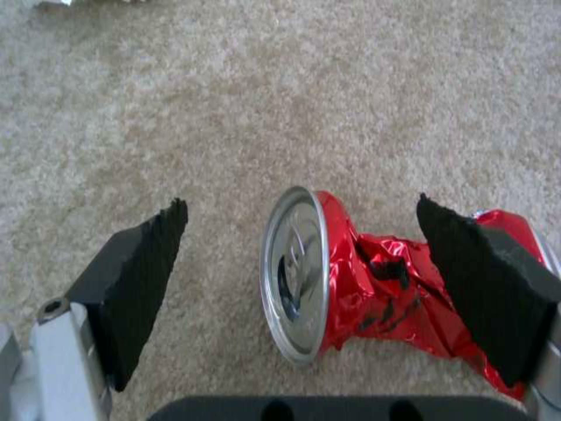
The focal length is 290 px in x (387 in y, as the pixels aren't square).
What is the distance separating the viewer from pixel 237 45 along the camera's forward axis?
0.738ft

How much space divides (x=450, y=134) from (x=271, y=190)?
135mm

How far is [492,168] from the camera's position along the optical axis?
192mm

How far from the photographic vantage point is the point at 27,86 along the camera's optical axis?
191 millimetres

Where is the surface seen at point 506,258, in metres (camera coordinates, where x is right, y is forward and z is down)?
(0.064, 0.080, 0.010)

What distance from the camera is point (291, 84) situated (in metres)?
0.211

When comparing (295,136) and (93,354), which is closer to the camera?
(93,354)

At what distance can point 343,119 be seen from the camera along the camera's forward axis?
20.0cm

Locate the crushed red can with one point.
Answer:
(374, 280)

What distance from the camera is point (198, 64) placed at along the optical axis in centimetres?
21.3

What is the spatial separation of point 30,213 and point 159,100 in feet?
0.292

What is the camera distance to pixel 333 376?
13.2 cm

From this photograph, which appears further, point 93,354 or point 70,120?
point 70,120

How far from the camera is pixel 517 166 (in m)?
0.194

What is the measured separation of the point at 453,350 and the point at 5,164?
251 millimetres

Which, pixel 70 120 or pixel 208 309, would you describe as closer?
pixel 208 309

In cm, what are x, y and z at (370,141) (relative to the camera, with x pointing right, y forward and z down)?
(6.1, 19.4, -3.5)

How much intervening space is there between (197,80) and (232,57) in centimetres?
3.3
